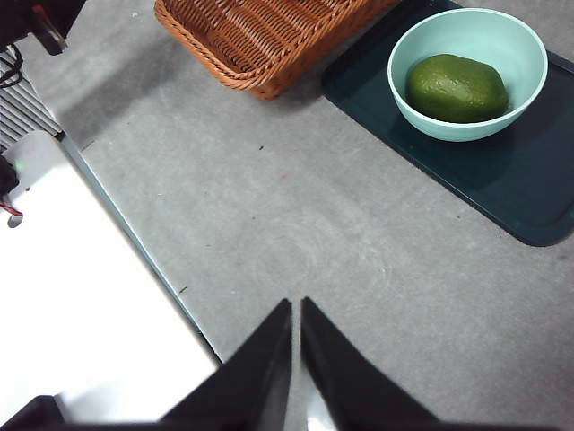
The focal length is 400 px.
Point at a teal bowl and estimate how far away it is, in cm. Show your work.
Position in the image: (529, 54)
Endpoints: (399, 108), (537, 34)
Apparent span = sqrt((537 - 399)^2 + (108 - 34)^2) = 157 px
Actual span ≈ 12.1 cm
Distance = focal length * actual span / apparent span = 400 * 12.1 / 157 = 30.8 cm
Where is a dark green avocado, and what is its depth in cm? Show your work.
Position in the image: (456, 88)
Endpoints: (407, 78), (508, 102)
Apparent span = sqrt((508 - 407)^2 + (102 - 78)^2) = 104 px
Actual span ≈ 8.4 cm
Distance = focal length * actual span / apparent span = 400 * 8.4 / 104 = 32.3 cm
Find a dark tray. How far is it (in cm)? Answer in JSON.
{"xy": [502, 180], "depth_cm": 33.9}
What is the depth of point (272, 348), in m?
0.090
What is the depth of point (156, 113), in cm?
46.4
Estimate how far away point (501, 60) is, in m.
0.353
